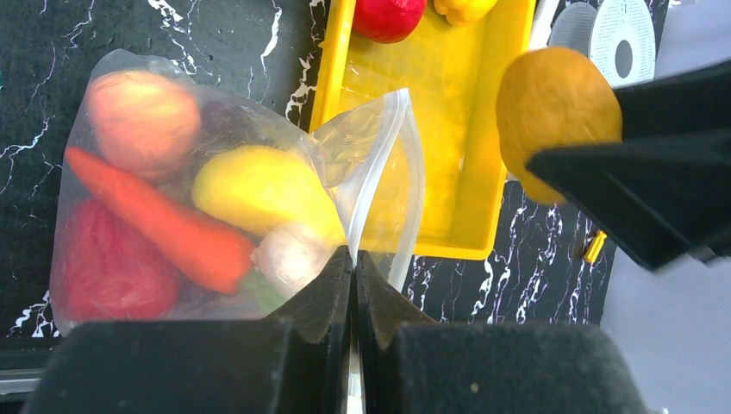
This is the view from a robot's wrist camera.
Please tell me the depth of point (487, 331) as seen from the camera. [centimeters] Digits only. 3.3
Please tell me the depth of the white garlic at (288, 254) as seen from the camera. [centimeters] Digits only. 21.3
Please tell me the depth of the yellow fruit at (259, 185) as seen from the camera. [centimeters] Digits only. 22.7
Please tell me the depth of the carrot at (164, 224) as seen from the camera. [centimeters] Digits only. 24.0
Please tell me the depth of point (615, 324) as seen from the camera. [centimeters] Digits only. 78.1
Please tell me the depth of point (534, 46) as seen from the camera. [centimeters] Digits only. 49.8
